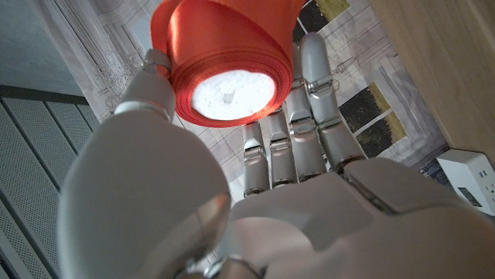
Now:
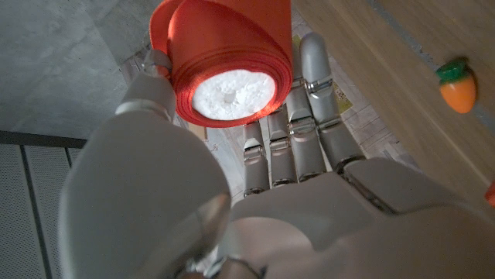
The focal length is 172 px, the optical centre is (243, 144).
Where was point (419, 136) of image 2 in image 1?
[432, 35]
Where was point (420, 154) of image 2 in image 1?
[423, 64]
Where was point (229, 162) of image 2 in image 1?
hidden
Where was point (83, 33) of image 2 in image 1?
out of view
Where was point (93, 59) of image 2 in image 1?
out of view
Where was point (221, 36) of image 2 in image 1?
moved
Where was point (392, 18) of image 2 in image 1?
out of view
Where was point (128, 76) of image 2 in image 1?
out of view
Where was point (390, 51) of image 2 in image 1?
out of view
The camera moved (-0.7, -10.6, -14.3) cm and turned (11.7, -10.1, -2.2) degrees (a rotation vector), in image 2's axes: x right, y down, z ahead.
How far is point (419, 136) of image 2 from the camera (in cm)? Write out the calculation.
Same point in image 1: (432, 35)
Lens distortion: small, but non-square pixels can throw off triangulation
Estimated depth ~ 46.7 cm
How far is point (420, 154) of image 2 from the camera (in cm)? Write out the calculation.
Same point in image 1: (423, 64)
Lens distortion: small, but non-square pixels can throw off triangulation
Estimated depth ~ 50.2 cm
